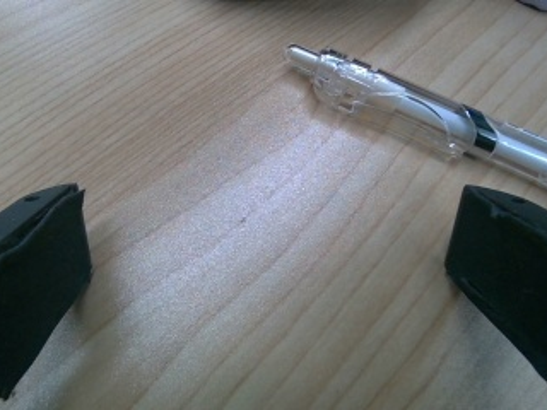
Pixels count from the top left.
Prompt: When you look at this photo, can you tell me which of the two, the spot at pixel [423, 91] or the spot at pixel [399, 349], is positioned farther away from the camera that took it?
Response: spot at pixel [423, 91]

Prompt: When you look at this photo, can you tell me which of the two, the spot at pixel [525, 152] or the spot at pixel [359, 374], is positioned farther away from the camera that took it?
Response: spot at pixel [525, 152]

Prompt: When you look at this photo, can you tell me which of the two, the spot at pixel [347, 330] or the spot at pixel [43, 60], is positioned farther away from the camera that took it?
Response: spot at pixel [43, 60]

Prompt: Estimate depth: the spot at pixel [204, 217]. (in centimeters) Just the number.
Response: 9.9

